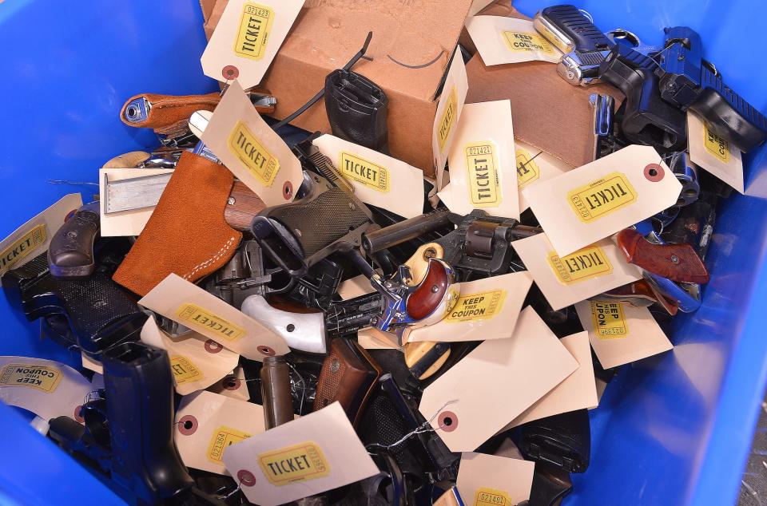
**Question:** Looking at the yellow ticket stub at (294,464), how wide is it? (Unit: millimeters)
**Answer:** I'd estimate 25 mm.

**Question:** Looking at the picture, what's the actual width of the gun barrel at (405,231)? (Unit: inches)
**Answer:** 0.6 in

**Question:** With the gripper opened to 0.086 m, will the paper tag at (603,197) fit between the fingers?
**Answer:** yes

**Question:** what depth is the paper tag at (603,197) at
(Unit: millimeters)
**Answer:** The paper tag at (603,197) sits about 676 mm away.

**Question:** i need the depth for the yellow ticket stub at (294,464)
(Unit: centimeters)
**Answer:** Around 60.4 cm.

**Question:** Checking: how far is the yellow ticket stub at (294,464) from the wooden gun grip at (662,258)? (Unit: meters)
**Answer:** ~0.308 m

